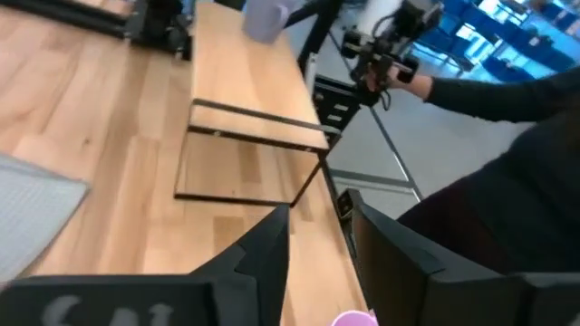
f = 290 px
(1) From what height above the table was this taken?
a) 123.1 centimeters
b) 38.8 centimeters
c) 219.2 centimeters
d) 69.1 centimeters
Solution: b) 38.8 centimeters
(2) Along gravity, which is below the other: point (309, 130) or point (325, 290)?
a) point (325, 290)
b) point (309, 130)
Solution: a) point (325, 290)
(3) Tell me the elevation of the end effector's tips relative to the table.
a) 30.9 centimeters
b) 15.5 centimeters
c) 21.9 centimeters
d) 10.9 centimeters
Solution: a) 30.9 centimeters
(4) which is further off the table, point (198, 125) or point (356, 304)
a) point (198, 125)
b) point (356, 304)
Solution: a) point (198, 125)
